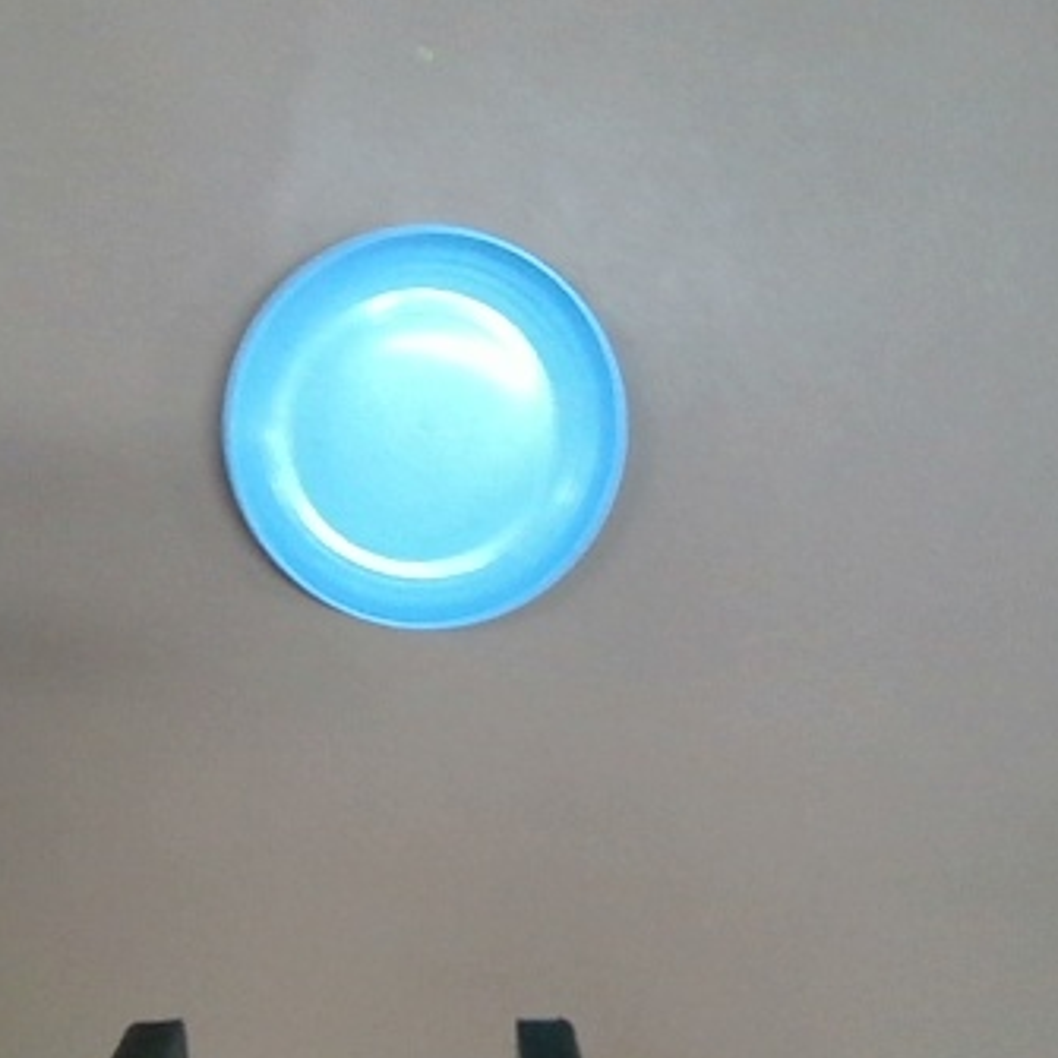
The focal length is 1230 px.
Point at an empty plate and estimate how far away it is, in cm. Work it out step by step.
Position in the image: (427, 427)
Edges: (424, 225), (424, 630)
Apparent size = 630 - 225 = 405 px
Actual size: about 19.9 cm
Depth = focal length * actual size / apparent size = 1230 * 19.9 / 405 = 60.4 cm
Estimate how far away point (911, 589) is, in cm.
67.0
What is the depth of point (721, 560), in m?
0.66
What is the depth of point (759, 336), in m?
0.63
